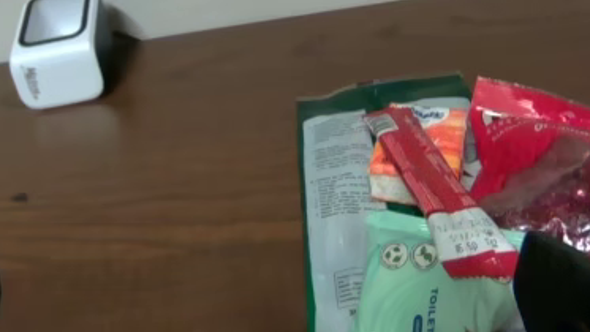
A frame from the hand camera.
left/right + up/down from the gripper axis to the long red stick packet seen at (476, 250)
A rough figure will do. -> 10 cm to the right and 8 cm down
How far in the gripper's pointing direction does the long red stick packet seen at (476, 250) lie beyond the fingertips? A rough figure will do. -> approx. 10 cm
